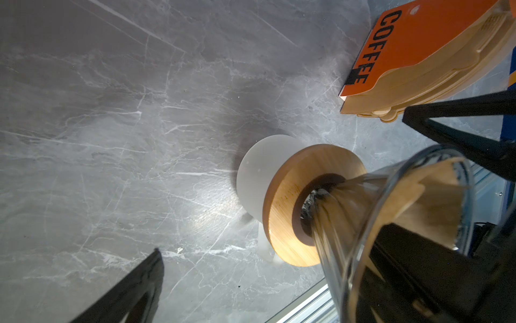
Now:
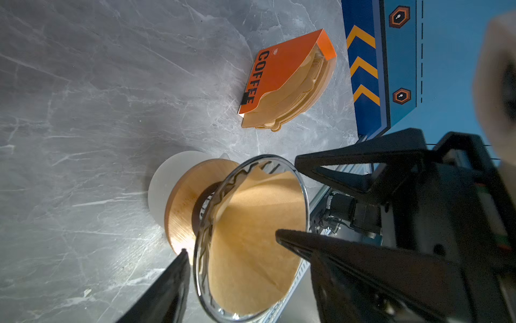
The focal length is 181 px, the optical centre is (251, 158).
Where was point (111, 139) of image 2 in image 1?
[211, 113]
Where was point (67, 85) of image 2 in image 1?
[182, 57]
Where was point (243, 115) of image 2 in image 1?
[344, 98]
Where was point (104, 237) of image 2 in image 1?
[196, 206]
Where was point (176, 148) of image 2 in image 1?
[267, 130]
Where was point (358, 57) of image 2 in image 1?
out of view
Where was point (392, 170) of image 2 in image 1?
moved
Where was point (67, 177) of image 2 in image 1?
[174, 146]
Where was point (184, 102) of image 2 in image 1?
[283, 78]
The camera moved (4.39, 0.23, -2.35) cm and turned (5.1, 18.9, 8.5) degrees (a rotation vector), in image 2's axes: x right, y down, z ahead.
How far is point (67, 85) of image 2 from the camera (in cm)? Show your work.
Same point in image 1: (182, 57)
Lens distortion: small, but non-square pixels can throw off triangulation
Depth by eye: about 17.3 cm
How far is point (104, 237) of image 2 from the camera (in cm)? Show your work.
Same point in image 1: (196, 206)
Lens distortion: small
Without the rotation = (196, 206) rotated by (-5.1, -18.9, -8.5) degrees = (129, 248)
Disparity in x = 129 - 104 = 25 px
Pixels from centre = 129 - 251 = -122 px
Depth = (focal length * move right - pixels from centre * move ahead) / disparity = (181 * 4.39 - (-122) * (-2.35)) / 25 = (794.59 - 286.7) / 25 = 507.89 / 25 = 20.3 cm
